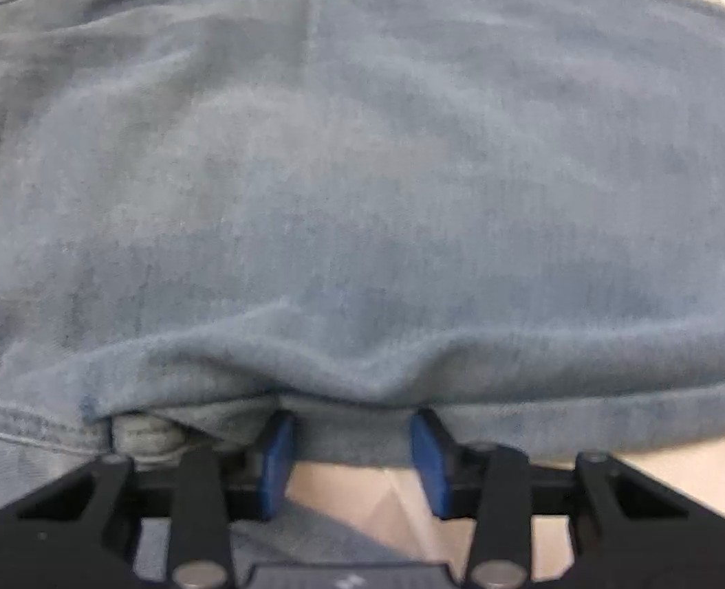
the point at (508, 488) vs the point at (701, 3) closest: the point at (508, 488)
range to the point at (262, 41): 20.1 centimeters
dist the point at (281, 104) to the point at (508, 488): 16.5 centimeters
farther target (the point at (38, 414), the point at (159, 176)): the point at (159, 176)
